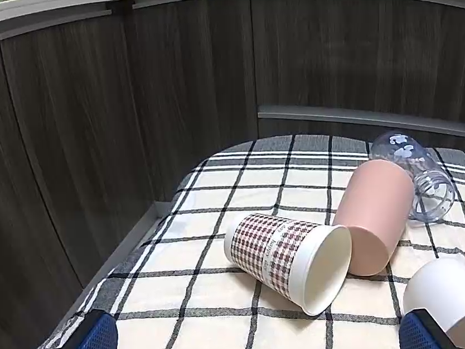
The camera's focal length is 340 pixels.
Rejecting the object shown higher in the frame, which of the pink cup at pixel (373, 215) or the white cup at pixel (455, 304) would be chosen? the white cup
In image pixels, stepping by dx = x of the white cup at pixel (455, 304) minus x of the checked paper cup at pixel (286, 261) moves you which way, left or right? right
If depth is the z coordinate along the optical axis, pointing away from the lens, is the depth of the white cup at pixel (455, 304) lower than that of the pink cup at pixel (373, 215)? yes
With x increasing toward the image's left edge, which of the pink cup at pixel (373, 215) or the checked paper cup at pixel (286, 261) has the smaller x? the pink cup
Measuring distance in pixels from the image's bottom edge, which of the white cup at pixel (455, 304) or the pink cup at pixel (373, 215) is farther? the pink cup
To crop away whatever lies beyond the white cup at pixel (455, 304), on the side opposite the pink cup at pixel (373, 215), which edge of the image would you trim, right or left? right
